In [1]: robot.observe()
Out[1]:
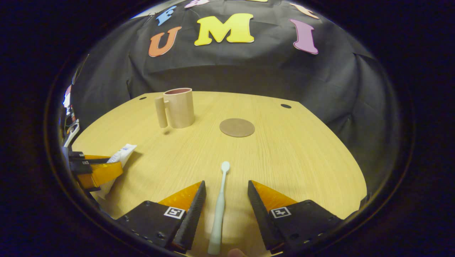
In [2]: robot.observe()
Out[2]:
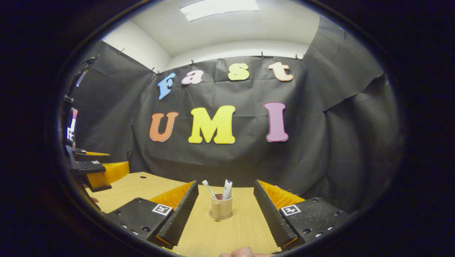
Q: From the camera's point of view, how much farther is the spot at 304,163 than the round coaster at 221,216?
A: 11.8 inches
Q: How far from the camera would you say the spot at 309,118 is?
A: 26.3 inches
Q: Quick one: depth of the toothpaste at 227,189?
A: 13.8 inches
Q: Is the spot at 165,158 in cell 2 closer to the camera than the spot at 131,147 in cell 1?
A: no
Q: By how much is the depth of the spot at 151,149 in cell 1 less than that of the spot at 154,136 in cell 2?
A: 27.1 inches
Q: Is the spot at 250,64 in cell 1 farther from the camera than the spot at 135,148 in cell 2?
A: no
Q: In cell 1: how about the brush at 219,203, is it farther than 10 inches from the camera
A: no
